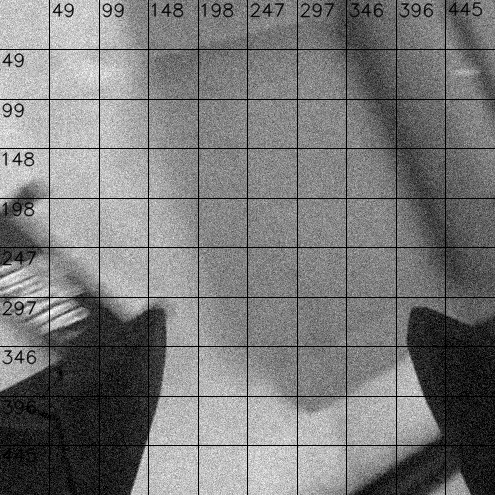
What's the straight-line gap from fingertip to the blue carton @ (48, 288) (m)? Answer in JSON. {"estimate_m": 0.191}
